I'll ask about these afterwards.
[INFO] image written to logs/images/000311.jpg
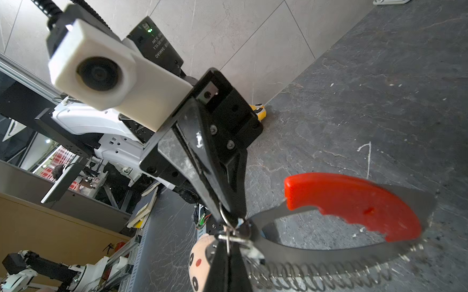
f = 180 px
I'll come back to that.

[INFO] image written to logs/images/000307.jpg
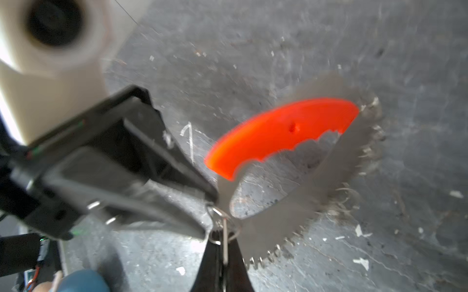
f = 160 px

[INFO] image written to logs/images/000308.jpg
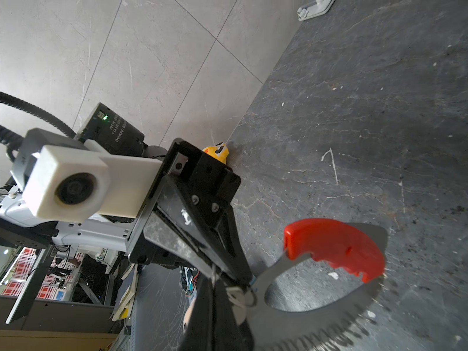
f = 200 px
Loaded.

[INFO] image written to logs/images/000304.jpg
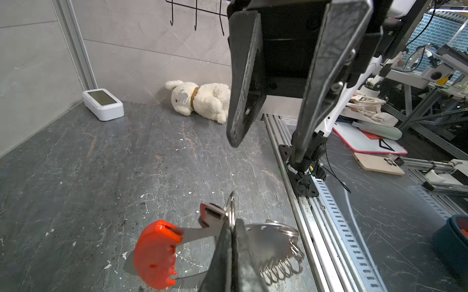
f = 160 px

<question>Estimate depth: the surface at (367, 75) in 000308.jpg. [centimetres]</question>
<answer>approx. 37.3 cm</answer>
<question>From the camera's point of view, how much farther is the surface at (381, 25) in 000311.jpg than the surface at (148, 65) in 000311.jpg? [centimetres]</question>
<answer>approx. 34.9 cm</answer>
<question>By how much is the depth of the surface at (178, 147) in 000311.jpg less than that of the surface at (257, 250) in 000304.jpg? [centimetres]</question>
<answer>2.7 cm</answer>
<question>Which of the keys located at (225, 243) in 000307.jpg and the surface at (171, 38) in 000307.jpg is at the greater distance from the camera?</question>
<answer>the surface at (171, 38) in 000307.jpg</answer>
